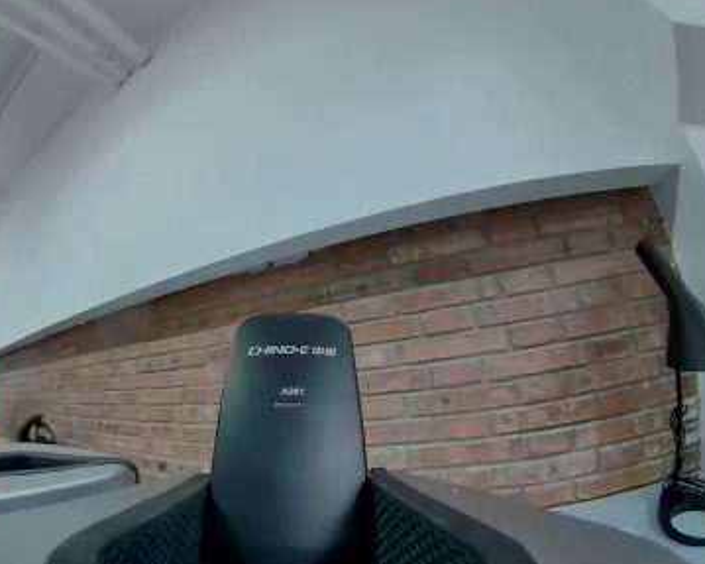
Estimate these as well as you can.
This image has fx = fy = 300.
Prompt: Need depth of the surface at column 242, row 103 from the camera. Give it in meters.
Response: About 0.828 m

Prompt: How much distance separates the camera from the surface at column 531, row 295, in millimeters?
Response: About 631 mm

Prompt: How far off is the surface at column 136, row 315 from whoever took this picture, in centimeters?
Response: About 91.9 cm

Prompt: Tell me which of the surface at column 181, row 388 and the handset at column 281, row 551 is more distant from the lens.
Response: The surface at column 181, row 388

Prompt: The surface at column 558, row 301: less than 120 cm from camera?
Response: Yes

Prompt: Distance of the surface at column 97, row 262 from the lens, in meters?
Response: About 0.868 m

